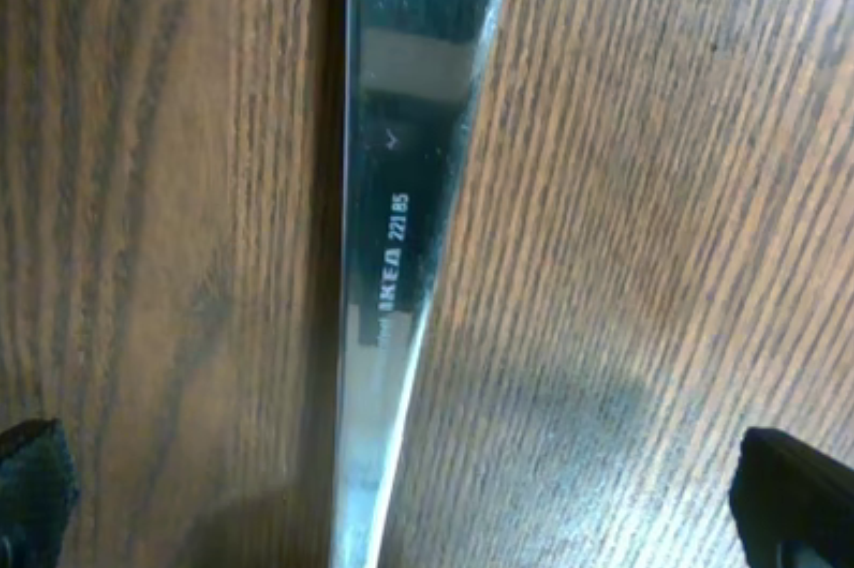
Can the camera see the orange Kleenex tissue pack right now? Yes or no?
no
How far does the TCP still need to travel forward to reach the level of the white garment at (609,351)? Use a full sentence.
I don't see any white garment in this image.
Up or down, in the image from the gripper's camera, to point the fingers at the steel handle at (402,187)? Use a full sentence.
For the jaws to point directly at the steel handle at (402,187), the camera frame direction is up.
